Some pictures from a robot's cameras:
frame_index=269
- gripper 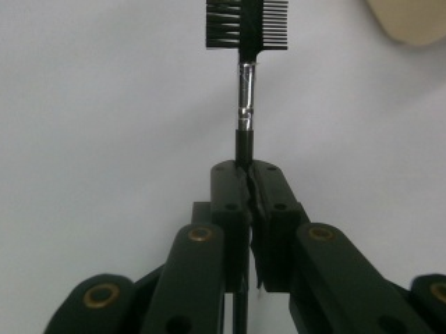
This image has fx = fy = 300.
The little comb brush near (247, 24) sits 0.084 m from the camera.
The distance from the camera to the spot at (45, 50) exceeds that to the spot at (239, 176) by 0.054 m.
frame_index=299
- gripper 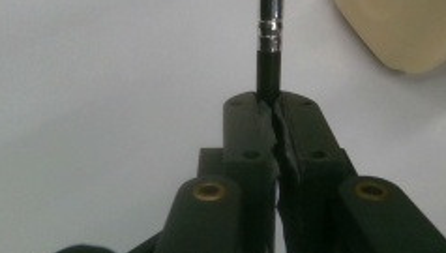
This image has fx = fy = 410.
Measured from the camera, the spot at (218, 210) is 0.068 m away.
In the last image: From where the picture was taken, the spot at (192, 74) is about 0.212 m away.
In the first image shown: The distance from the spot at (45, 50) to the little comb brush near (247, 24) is 0.119 m.
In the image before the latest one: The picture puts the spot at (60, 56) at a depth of 0.151 m.
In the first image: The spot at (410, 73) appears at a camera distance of 0.173 m.
